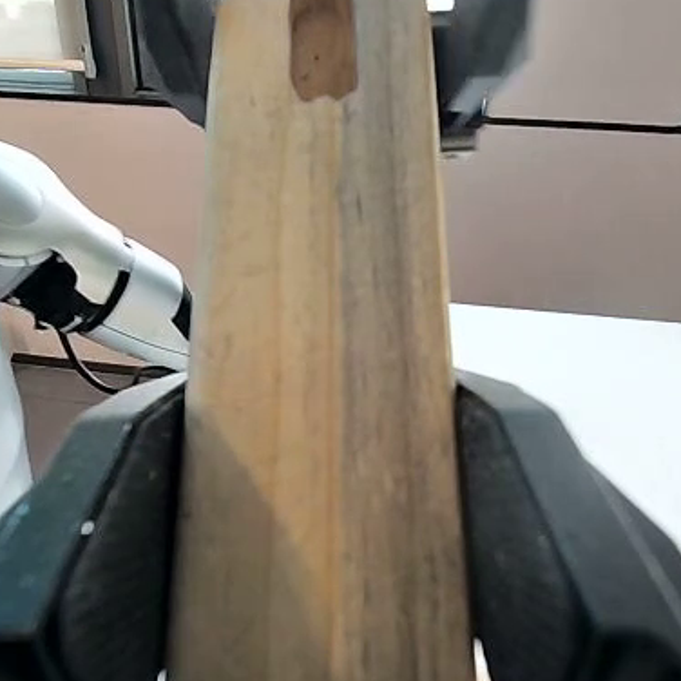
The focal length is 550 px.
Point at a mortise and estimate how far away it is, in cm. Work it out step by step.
Pixel: (323, 22)
Edge pixels: (288, 27), (354, 24)
Span in the image = √((354 - 288)² + (27 - 24)²) = 66 px
True span ≈ 1.2 cm
Distance = focal length × true span / span in the image = 550 × 1.2 / 66 = 10.0 cm
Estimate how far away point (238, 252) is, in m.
0.091
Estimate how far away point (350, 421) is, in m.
0.080
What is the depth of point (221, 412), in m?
0.082
